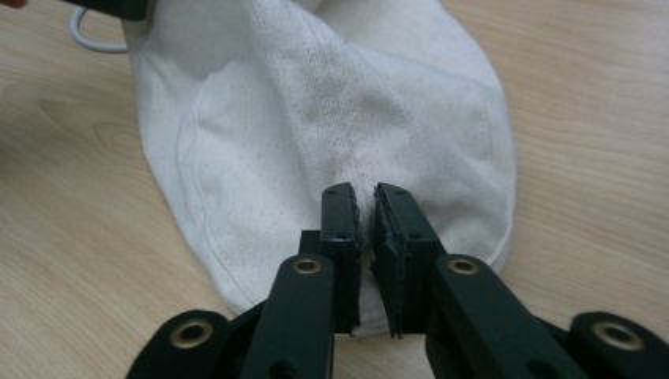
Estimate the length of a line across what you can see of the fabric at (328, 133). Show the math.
Physical span ≈ 18.6 cm
Opposite edges: (151, 164), (504, 104)
Apparent span = sqrt((504 - 151)^2 + (164 - 104)^2) = 358 px
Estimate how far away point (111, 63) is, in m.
0.26
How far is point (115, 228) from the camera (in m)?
0.18
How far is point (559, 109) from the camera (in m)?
0.20
